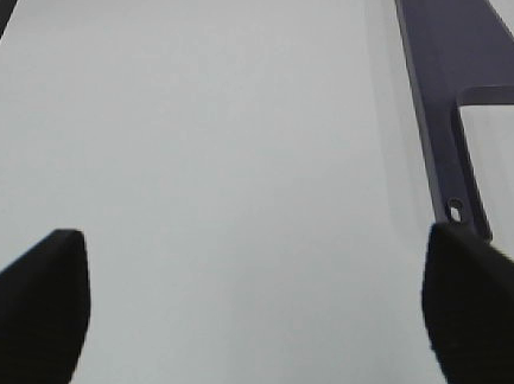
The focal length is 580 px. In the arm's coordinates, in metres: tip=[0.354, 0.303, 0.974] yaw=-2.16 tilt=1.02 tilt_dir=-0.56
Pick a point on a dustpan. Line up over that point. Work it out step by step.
Dustpan: at (464, 68)
Where the gripper would land: below the image
Error right in the image ≈ 0.176 m
Error up in the image ≈ 0.291 m
Image right, in the arm's axes = (cos(yaw), sin(yaw)) = (cos(-2.16), sin(-2.16)) = (-0.556, -0.831)
Image up, in the arm's axes = (-sin(yaw), cos(yaw)) = (0.831, -0.556)
Move = error right · image right + error up · image up = 0.176 · (-0.556, -0.831) + 0.291 · (0.831, -0.556) = (0.144, -0.308) m
Goal = tip + move = (0.354, 0.303) + (0.144, -0.308) = (0.498, -0.005) m
Length of the move = √(0.144² + (-0.308)²) = 0.340 m
Lined up to begin with (within 0.02 m)? 0.340 ≥ 0.02, so no
